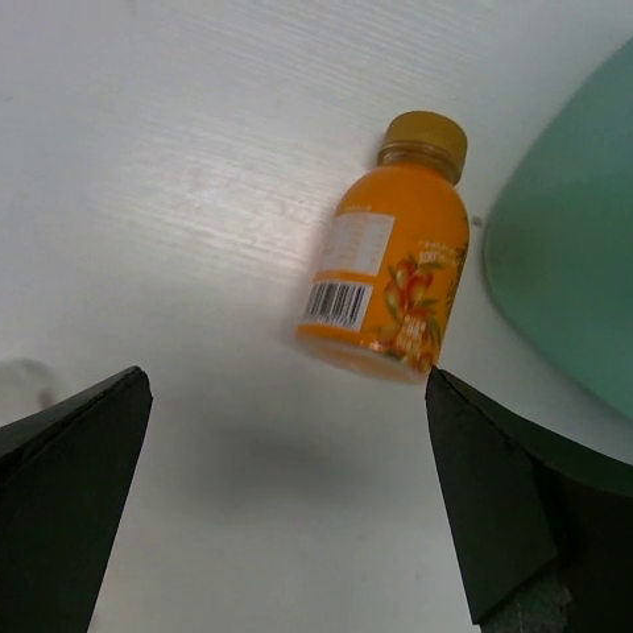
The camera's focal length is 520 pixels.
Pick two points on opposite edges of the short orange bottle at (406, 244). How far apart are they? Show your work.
Physical span ≈ 6.0 cm
Edge pixels: (330, 223), (465, 261)
Span in the image = √((465 − 330)² + (261 − 223)²) = 140 px
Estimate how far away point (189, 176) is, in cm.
25.7
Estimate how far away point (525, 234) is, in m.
0.227
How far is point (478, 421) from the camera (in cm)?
10.7
